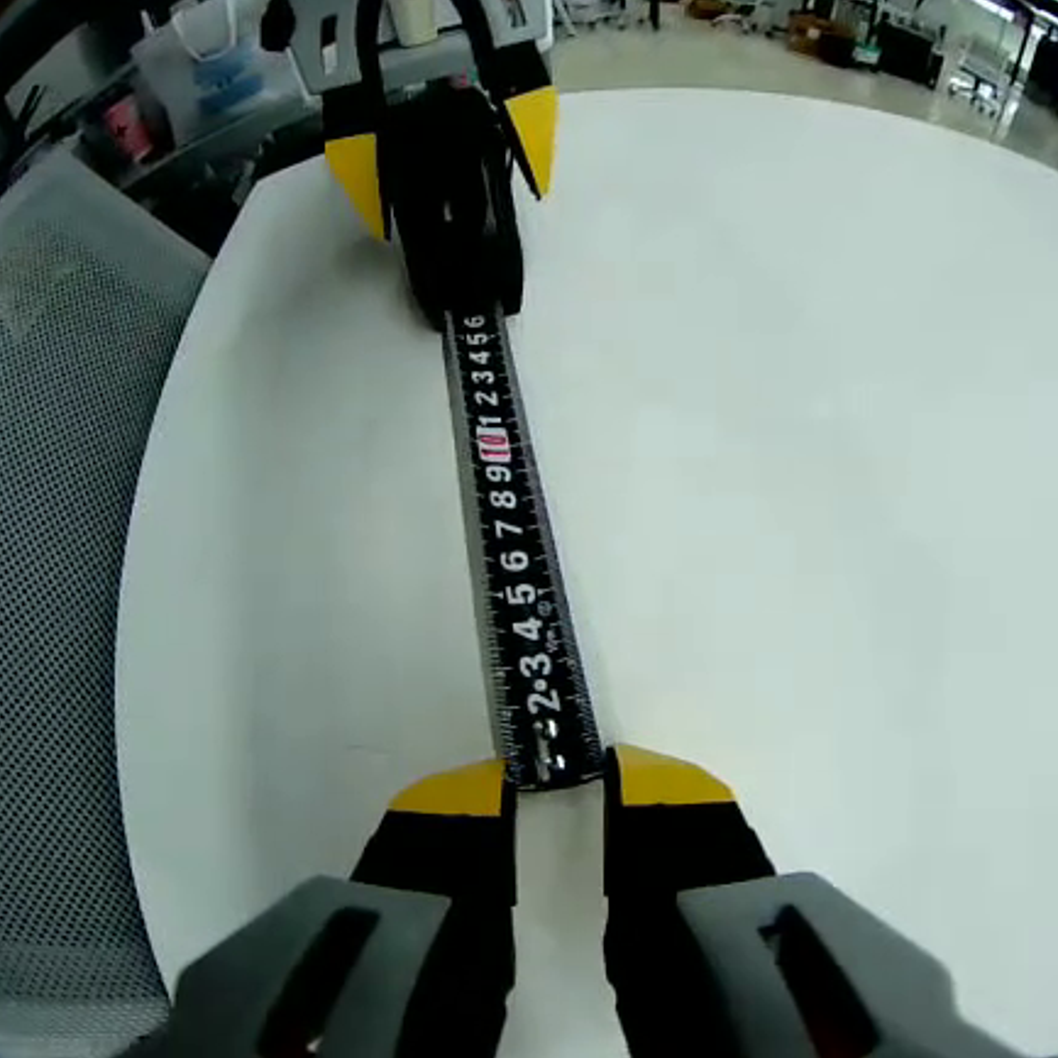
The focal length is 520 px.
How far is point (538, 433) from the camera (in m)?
0.17
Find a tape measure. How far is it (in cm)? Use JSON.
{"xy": [546, 726], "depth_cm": 12.0}
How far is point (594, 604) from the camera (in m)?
0.15
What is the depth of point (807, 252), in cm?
21.2
